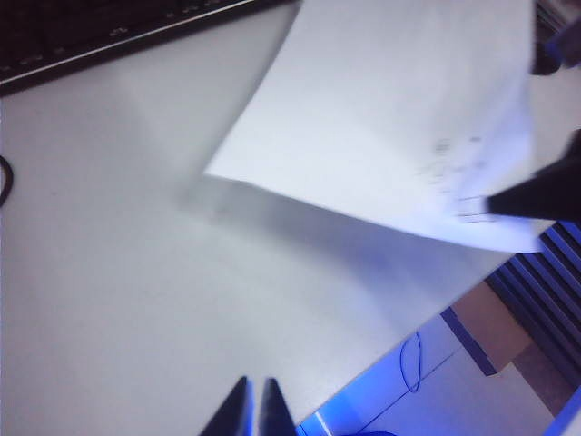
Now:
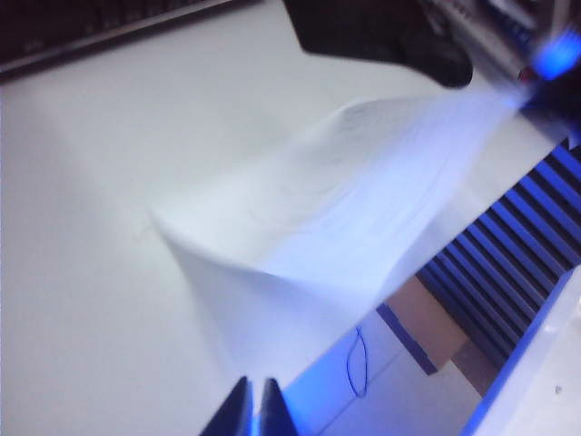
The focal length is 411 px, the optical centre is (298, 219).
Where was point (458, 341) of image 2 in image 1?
[521, 343]
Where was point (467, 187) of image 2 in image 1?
hidden
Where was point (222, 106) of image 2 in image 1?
[297, 91]
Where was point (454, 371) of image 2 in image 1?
[514, 374]
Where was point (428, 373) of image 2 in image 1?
[487, 374]
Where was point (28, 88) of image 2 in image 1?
[115, 71]
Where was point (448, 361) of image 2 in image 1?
[509, 363]
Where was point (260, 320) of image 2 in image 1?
[330, 310]
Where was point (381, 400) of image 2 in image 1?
[435, 396]
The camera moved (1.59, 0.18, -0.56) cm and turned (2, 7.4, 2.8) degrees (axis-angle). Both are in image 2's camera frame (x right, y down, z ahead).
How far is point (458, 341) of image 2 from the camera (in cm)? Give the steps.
In image 1: (521, 343)
Lens distortion: small
With the camera's turn undone = (521, 343) rotated by (-2, -7.4, -2.8) degrees = (464, 342)
Disparity in x = 464 - 458 = 6 px, too small to triangulate
Depth ≈ 129.0 cm
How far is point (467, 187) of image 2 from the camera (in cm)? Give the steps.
In image 1: hidden, so can't triangulate
Depth ≈ 46.4 cm
